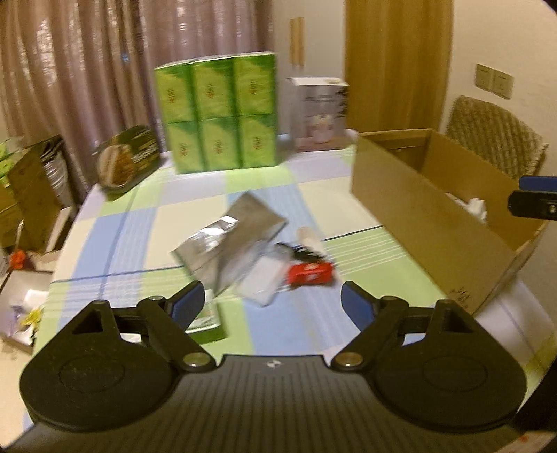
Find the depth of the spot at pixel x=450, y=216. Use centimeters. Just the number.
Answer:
26.6
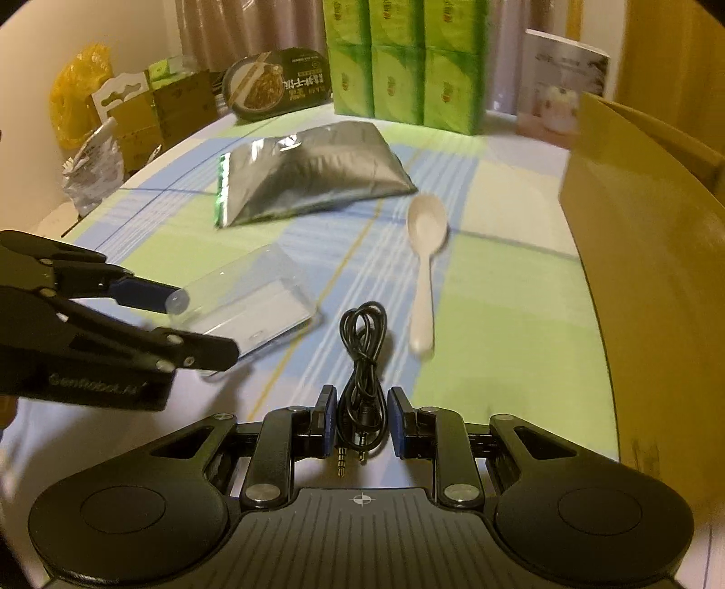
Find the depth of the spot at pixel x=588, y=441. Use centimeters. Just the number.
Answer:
14.4
